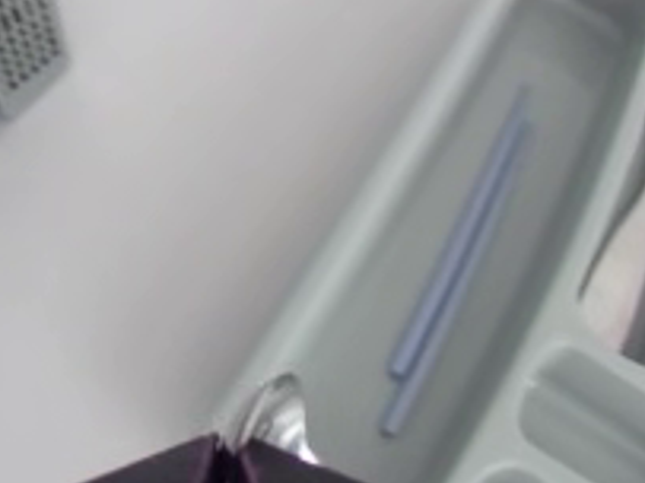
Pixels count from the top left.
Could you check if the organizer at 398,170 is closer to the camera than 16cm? No.
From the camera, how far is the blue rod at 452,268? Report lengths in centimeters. 31.5cm.
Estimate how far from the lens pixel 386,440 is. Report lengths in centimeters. 28.3cm.
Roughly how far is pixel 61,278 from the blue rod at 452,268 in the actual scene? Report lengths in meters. 0.171m.
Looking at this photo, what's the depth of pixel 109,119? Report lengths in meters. 0.337m.
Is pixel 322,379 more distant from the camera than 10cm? Yes.
